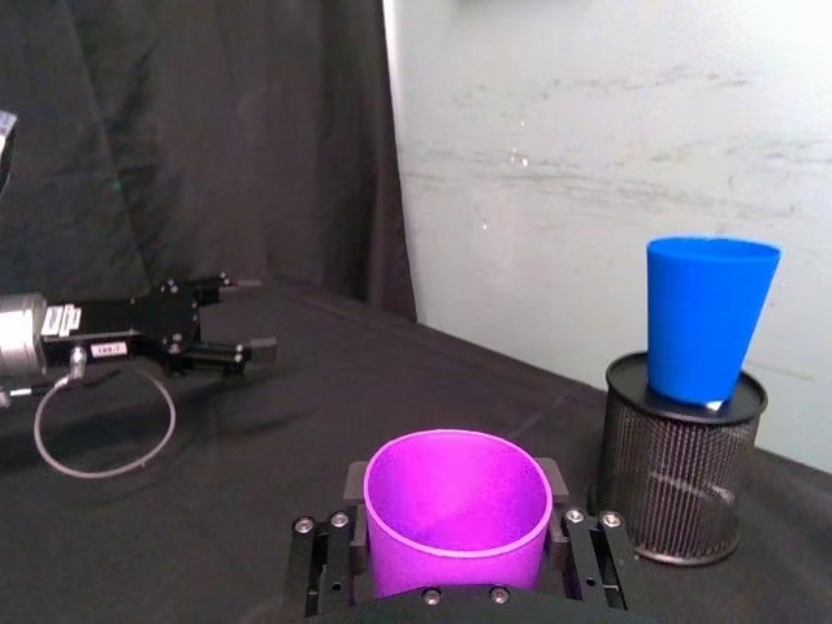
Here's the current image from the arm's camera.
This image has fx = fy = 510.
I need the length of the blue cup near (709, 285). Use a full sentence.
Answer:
The real-world length of the blue cup near (709, 285) comes to approximately 93 millimeters.
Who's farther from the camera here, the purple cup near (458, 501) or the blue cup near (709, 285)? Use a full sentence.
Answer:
Between the purple cup near (458, 501) and the blue cup near (709, 285), the greater distance from the camera belongs to the blue cup.
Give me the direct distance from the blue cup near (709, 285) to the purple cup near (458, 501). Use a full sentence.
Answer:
The direct distance between the blue cup near (709, 285) and the purple cup near (458, 501) works out to 170 millimeters.
